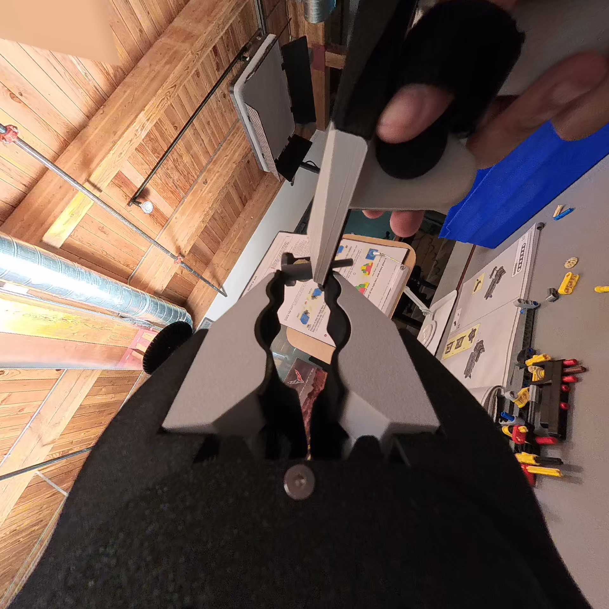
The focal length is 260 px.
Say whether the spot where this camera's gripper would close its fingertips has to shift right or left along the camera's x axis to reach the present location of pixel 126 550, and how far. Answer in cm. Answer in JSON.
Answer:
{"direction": "left", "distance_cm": 2.9}

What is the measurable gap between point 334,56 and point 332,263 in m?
5.11

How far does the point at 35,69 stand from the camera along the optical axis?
1.70 metres

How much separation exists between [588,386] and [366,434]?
0.25 metres

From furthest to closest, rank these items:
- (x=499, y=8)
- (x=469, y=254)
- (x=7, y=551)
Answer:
(x=7, y=551)
(x=469, y=254)
(x=499, y=8)

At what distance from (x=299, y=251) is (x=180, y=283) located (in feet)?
12.13

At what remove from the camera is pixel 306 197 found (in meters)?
4.68

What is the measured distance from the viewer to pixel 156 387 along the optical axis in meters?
0.07

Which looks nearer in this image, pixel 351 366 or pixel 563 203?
pixel 351 366

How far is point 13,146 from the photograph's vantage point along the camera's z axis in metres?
1.76

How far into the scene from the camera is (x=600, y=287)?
0.23 metres

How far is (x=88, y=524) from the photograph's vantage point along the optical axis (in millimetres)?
47

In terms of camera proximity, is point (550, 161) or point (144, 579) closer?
point (144, 579)

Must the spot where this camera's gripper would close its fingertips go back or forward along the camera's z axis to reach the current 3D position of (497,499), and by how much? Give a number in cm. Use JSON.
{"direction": "back", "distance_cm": 10.2}

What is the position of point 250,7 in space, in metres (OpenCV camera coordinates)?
(-0.628, -3.425, 2.949)

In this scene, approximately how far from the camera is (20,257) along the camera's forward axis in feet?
4.66

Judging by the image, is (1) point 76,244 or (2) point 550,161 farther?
(1) point 76,244

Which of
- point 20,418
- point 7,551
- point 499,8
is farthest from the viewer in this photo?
point 7,551

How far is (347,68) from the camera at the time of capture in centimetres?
8.0

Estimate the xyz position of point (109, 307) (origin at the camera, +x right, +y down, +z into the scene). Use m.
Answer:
(-1.587, 0.022, 2.080)

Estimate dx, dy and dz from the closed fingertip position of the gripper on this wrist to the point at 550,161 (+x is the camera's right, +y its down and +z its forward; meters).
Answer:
(0.321, -0.172, 0.181)

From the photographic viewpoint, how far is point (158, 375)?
0.08m

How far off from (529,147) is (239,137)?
3.98 meters

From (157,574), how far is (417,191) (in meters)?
0.13

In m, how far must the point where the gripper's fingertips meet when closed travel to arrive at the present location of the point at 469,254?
0.63

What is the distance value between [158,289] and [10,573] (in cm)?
427.4

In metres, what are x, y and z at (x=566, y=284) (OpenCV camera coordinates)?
(0.273, -0.021, 0.267)
